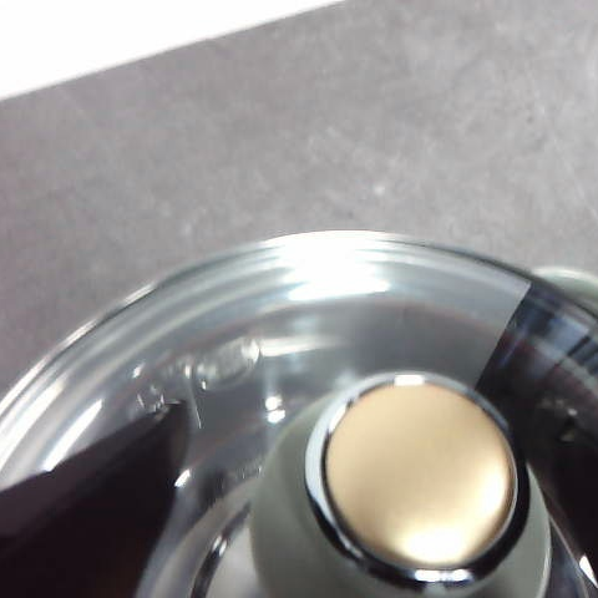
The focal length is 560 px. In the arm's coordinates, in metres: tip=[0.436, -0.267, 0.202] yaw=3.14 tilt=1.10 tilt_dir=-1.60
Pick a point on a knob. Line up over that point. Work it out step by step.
Knob: at (411, 479)
Going straight down, the gripper lands at: (364, 414)
Gap right in the image: about 0.010 m
Gap up in the image: about -0.020 m
Image right, in the arm's axes = (cos(yaw), sin(yaw)) = (cos(3.14), sin(3.14)) = (-1.000, 0.002)
Image up, in the arm's axes = (-sin(yaw), cos(yaw)) = (-0.002, -1.000)
Move = gap right * image right + gap up * image up = 0.010 * (-1.000, 0.002) + (-0.020) * (-0.002, -1.000) = (-0.010, 0.020) m
Target = tip + move = (0.436, -0.267) + (-0.010, 0.020) = (0.426, -0.247) m
Length of the move = sqrt((-0.010)^2 + 0.020^2) = 0.022 m
Lined up before moving (within 0.02 m)? 0.022 >= 0.02, so no
